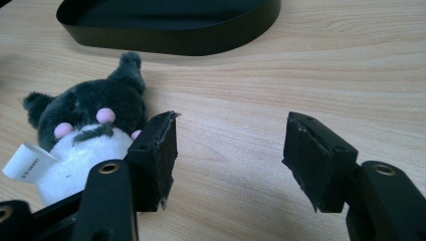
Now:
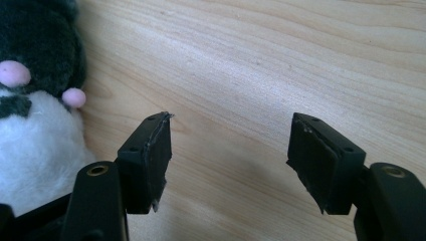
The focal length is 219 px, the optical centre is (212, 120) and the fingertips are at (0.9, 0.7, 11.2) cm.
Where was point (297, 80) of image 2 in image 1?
[316, 107]
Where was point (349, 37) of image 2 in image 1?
[353, 69]
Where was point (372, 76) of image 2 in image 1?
[387, 92]
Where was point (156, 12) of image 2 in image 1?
[195, 84]
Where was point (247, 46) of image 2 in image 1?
[267, 91]
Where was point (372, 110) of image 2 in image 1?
[401, 118]
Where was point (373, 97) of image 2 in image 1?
[397, 108]
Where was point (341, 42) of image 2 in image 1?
[347, 74]
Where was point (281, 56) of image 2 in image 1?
[297, 93]
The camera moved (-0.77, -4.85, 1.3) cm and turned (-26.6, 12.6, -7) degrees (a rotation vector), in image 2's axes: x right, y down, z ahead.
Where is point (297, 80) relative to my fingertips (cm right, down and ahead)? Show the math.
Match in image 1: (316, 107)
Lens distortion: small
With the camera's turn undone = (316, 107) rotated by (26.6, -12.6, 7) degrees = (278, 11)
Disparity in y = 11 - 80 = -69 px
Pixels from centre = 11 - 120 = -109 px
Depth = (focal length * move down - pixels from centre * move ahead) / disparity = (219 * (-4.85) - (-109) * 1.3) / (-69) = (-1062.15 - (-141.7)) / (-69) = -920.45 / (-69) = 13.3 cm
Right of the camera = (x - centre x) * depth / focal length = (297 - 212) * 13.3 / 219 = 5.2 cm
Down from the camera = (y - centre y) * depth / focal length = (80 - 120) * 13.3 / 219 = -2.4 cm
From the fingertips = (right, down, depth) - fingertips = (5.2, -2.4, 13.3) - (0.9, 0.7, 11.2) = (4.3, -3.1, 2.1) cm
Between the fingers? no
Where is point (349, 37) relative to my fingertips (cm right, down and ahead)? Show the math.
Match in image 1: (353, 69)
Lens distortion: small
With the camera's turn undone = (353, 69) rotated by (26.6, -12.6, 7) degrees = (326, -27)
Disparity in y = -27 - 37 = -64 px
Pixels from centre = -27 - 120 = -147 px
Depth = (focal length * move down - pixels from centre * move ahead) / disparity = (219 * (-4.85) - (-147) * 1.3) / (-64) = (-1062.15 - (-191.1)) / (-64) = -871.05 / (-64) = 13.6 cm
Right of the camera = (x - centre x) * depth / focal length = (349 - 212) * 13.6 / 219 = 8.5 cm
Down from the camera = (y - centre y) * depth / focal length = (37 - 120) * 13.6 / 219 = -5.2 cm
From the fingertips = (right, down, depth) - fingertips = (8.5, -5.2, 13.6) - (0.9, 0.7, 11.2) = (7.6, -5.9, 2.4) cm
Between the fingers? no
